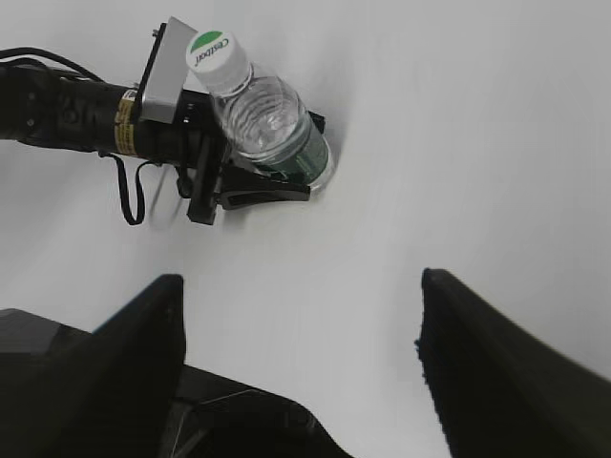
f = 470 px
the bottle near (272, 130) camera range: 31.3 cm
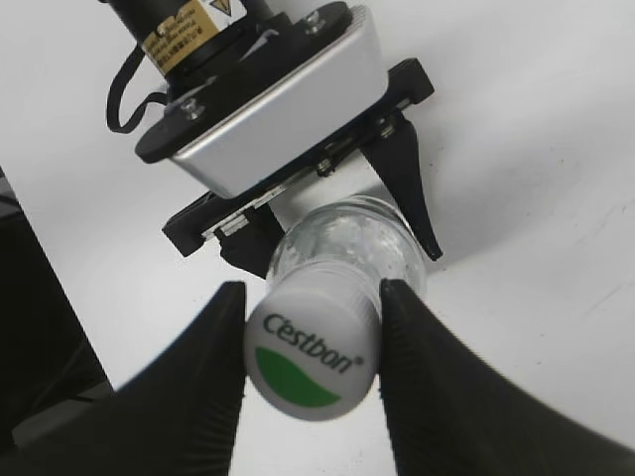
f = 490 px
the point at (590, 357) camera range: 26.4 cm
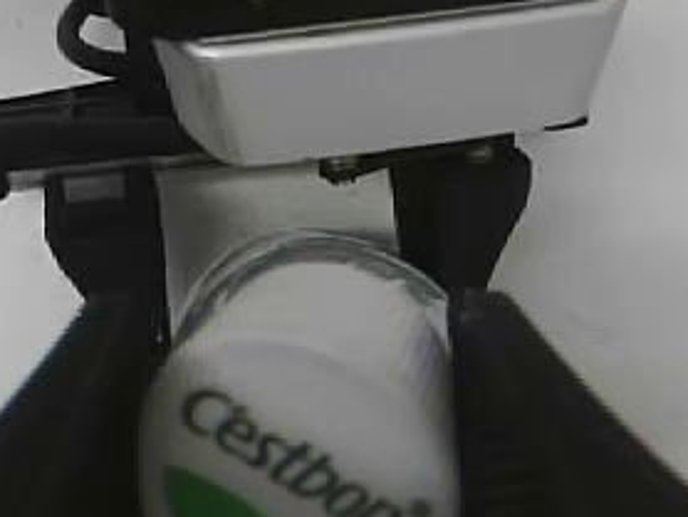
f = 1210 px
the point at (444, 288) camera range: 27.4 cm
